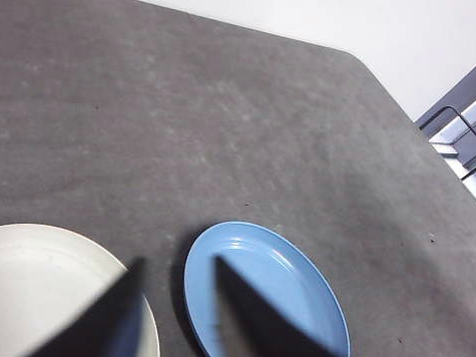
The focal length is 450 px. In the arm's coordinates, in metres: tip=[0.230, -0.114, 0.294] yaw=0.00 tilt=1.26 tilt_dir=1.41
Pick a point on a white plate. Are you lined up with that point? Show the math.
White plate: at (5, 287)
Spot straight below the gripper: below the picture
Gap right in the picture ~ -0.037 m
Gap up in the picture ~ 0.143 m
Picture right, in the arm's axes = (cos(yaw), sin(yaw)) = (cos(0.00), sin(0.00)) = (1.000, 0.000)
Picture up, in the arm's axes = (-sin(yaw), cos(yaw)) = (0.000, 1.000)
Move = gap right * picture right + gap up * picture up = -0.037 * (1.000, 0.000) + 0.143 * (0.000, 1.000) = (-0.037, 0.143) m
New position = tip + move = (0.230, -0.114) + (-0.037, 0.143) = (0.193, 0.029) m
Length of the move = sqrt((-0.037)**2 + 0.143**2) = 0.148 m
Lined up (within 0.02 m)? 0.148 >= 0.02, so no
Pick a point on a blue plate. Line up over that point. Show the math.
Blue plate: at (277, 269)
Spot straight below the gripper: below the picture
Gap right in the picture ~ 0.244 m
Gap up in the picture ~ 0.243 m
Picture right, in the arm's axes = (cos(yaw), sin(yaw)) = (cos(0.00), sin(0.00)) = (1.000, 0.000)
Picture up, in the arm's axes = (-sin(yaw), cos(yaw)) = (0.000, 1.000)
Move = gap right * picture right + gap up * picture up = 0.244 * (1.000, 0.000) + 0.243 * (0.000, 1.000) = (0.244, 0.243) m
New position = tip + move = (0.230, -0.114) + (0.244, 0.243) = (0.474, 0.129) m
Length of the move = sqrt(0.244**2 + 0.243**2) = 0.344 m
Lined up to begin with (within 0.02 m)? 0.344 >= 0.02, so no
